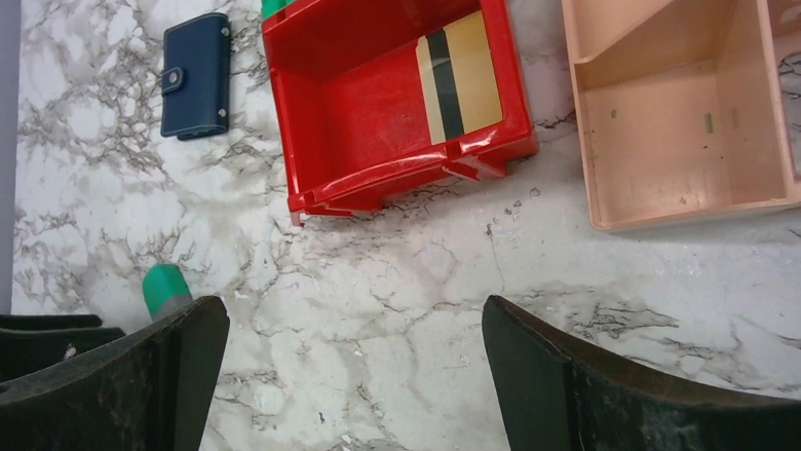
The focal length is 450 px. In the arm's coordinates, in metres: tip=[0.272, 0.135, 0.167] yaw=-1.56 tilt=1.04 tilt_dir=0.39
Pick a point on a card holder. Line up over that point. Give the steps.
Card holder: pixel (194, 82)
Spot straight below the gripper: (492, 289)
Offset right in the picture ≈ -0.254 m
Offset up in the picture ≈ 0.184 m
Picture right, in the arm's axes = (cos(yaw), sin(yaw)) = (cos(-1.56), sin(-1.56)) = (0.011, -1.000)
Picture up, in the arm's axes = (-sin(yaw), cos(yaw)) = (1.000, 0.011)
Move = offset right * picture right + offset up * picture up = -0.254 * (0.011, -1.000) + 0.184 * (1.000, 0.011) = (0.181, 0.256) m
Target = tip + move = (0.272, 0.135) + (0.181, 0.256) = (0.453, 0.391) m
Length of the move = sqrt(0.181^2 + 0.256^2) = 0.314 m
Lined up to begin with (within 0.02 m)? 0.314 >= 0.02, so no
